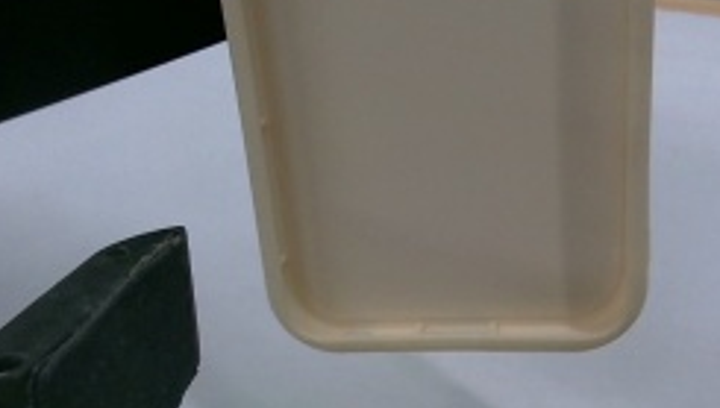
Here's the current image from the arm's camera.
Question: Checking: how far is pixel x=339, y=371 from my camera right now? Answer in centimeters.
Answer: Approximately 20.6 centimeters.

Question: Checking: how far is pixel x=216, y=124 from my camera right now? Answer in centimeters.
Answer: Approximately 38.8 centimeters.

Question: Checking: how far is pixel x=263, y=45 from my camera right now? Answer in centimeters.
Answer: Approximately 13.5 centimeters.

Question: Checking: how far is pixel x=656, y=198 from my camera right now? Answer in centimeters.
Answer: Approximately 25.0 centimeters.

Question: Checking: how far is pixel x=257, y=30 from my camera right now? Answer in centimeters.
Answer: Approximately 13.3 centimeters.

Question: Checking: how far is pixel x=157, y=13 from my camera right now? Answer in centimeters.
Answer: Approximately 111.7 centimeters.

Question: How far is pixel x=263, y=45 located from pixel x=257, y=30? Answer in centimeters.
Answer: Approximately 0.3 centimeters.

